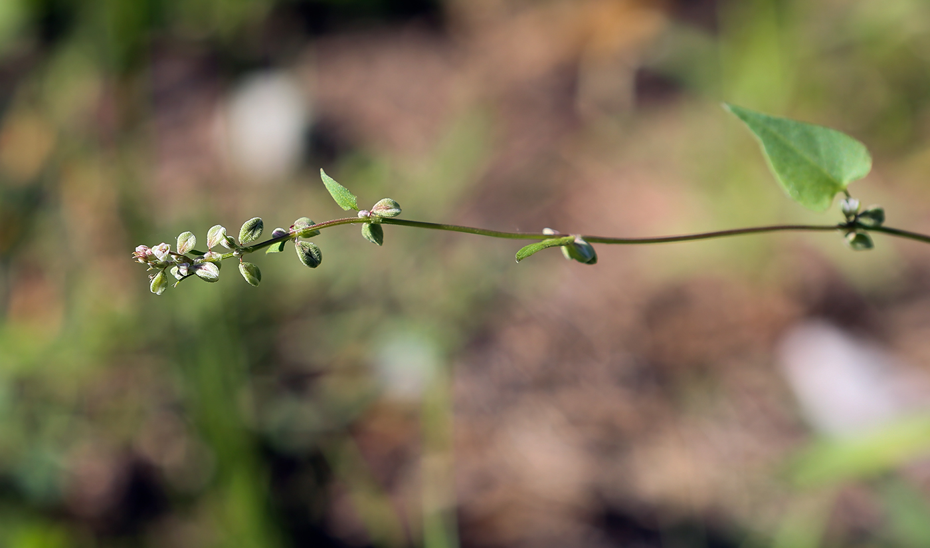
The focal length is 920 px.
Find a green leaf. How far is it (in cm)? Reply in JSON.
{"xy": [807, 155], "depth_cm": 14.0}
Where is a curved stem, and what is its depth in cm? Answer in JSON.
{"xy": [620, 241], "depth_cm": 12.6}
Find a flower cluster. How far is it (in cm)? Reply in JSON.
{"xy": [214, 260], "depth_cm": 13.0}
